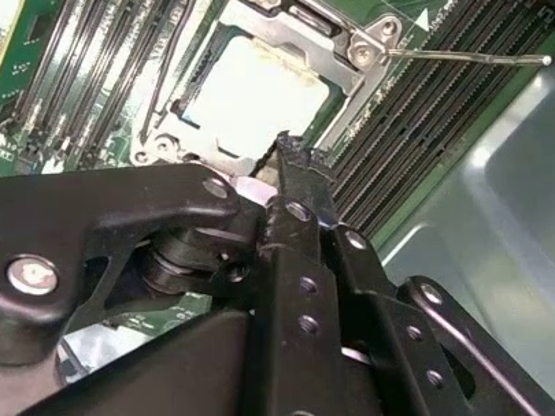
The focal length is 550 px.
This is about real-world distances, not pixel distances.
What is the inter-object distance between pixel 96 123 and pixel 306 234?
5.02 inches

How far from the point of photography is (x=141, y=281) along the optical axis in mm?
106

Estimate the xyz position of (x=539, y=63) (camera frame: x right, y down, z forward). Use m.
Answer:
(0.099, -0.055, 0.209)

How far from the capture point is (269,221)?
117mm

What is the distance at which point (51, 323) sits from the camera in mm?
66

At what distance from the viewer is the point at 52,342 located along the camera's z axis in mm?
69

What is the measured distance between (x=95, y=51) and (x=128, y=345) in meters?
0.173

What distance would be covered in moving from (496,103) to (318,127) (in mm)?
74

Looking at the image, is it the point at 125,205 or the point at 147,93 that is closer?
the point at 125,205

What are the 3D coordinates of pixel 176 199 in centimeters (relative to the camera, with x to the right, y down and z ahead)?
(-1.9, -0.2, 10.3)

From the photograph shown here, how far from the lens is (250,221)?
0.119 metres

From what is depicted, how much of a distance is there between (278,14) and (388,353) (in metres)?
0.137

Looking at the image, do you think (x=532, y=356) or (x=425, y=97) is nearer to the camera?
(x=532, y=356)

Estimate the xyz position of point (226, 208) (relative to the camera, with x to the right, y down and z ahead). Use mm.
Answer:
(-10, 0, 110)

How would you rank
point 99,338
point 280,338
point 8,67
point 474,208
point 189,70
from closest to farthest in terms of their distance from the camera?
1. point 280,338
2. point 8,67
3. point 189,70
4. point 474,208
5. point 99,338

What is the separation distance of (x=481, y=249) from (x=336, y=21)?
0.101 metres

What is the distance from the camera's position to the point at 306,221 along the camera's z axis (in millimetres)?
123

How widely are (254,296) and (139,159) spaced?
142 mm

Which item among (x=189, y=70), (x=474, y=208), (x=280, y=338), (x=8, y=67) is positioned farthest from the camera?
(x=474, y=208)

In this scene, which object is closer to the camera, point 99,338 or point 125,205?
point 125,205

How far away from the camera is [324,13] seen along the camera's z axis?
194 millimetres

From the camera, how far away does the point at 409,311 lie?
102 mm

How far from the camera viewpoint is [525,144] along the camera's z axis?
21.6 centimetres
